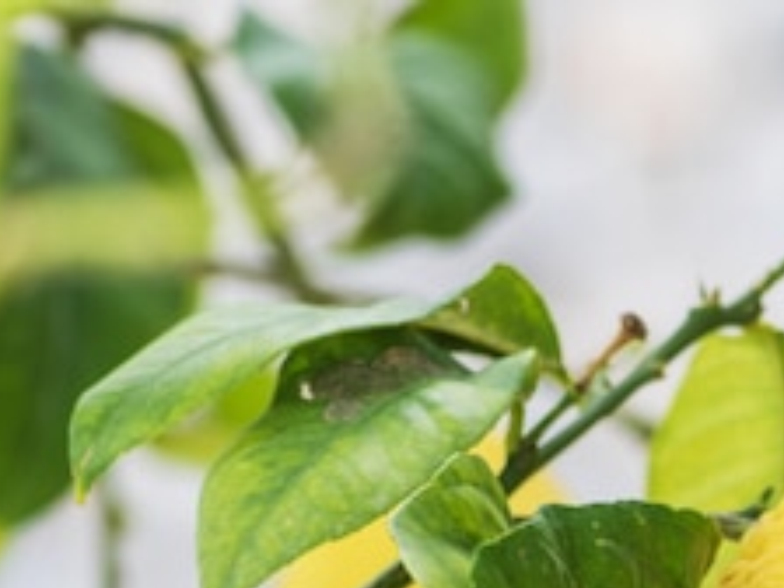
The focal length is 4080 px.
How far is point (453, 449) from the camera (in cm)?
63.7
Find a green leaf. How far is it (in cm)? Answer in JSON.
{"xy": [71, 295], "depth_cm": 96.5}
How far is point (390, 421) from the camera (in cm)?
64.8
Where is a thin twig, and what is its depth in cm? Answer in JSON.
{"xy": [512, 481], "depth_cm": 68.3}
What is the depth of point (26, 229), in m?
0.95
